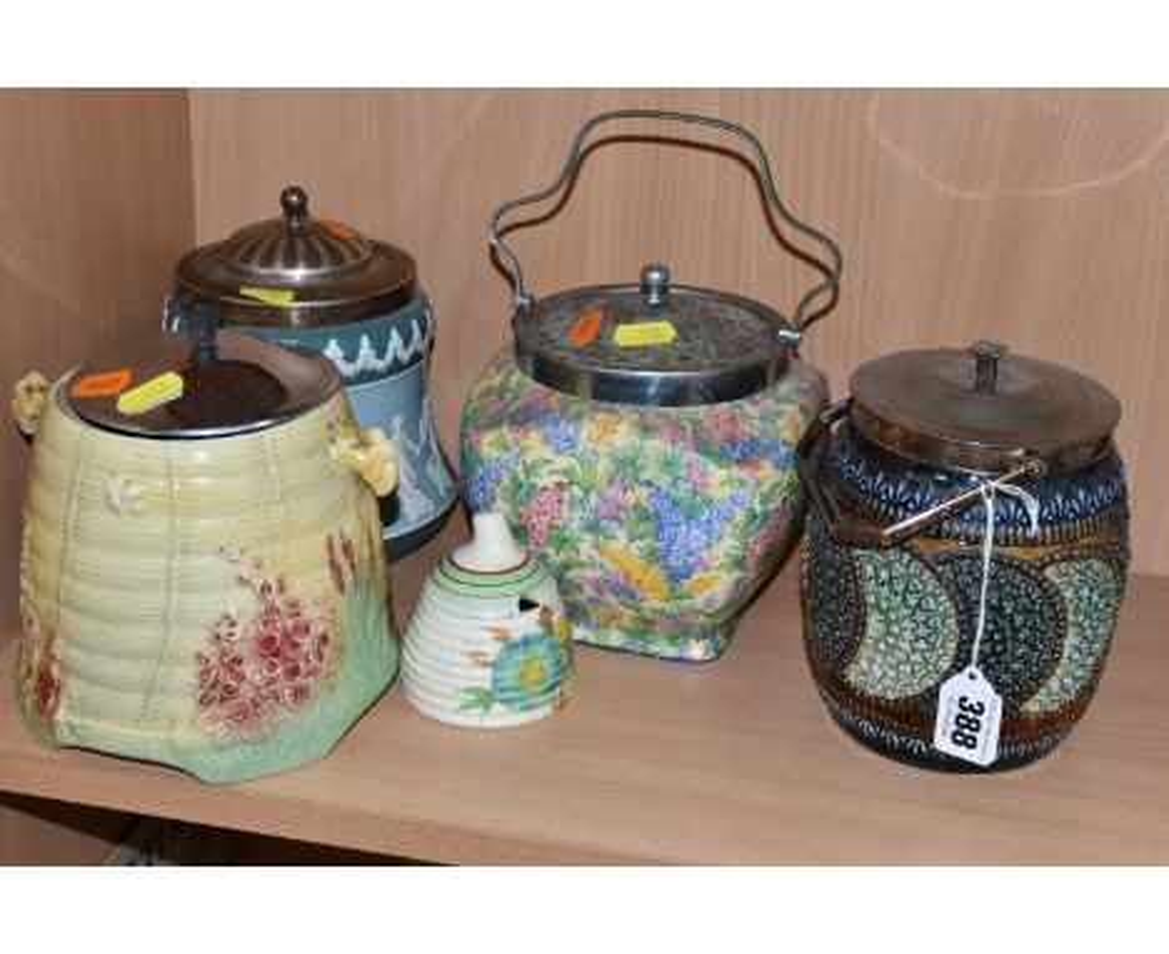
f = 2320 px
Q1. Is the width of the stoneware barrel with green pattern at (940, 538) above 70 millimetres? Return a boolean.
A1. true

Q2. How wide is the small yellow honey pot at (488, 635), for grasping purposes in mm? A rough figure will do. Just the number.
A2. 67

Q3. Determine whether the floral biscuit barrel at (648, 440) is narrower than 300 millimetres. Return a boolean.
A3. true

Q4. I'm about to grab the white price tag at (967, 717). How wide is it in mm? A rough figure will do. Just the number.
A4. 26

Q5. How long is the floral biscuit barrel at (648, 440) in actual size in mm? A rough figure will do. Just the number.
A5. 227

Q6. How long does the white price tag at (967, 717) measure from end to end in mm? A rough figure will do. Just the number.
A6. 36

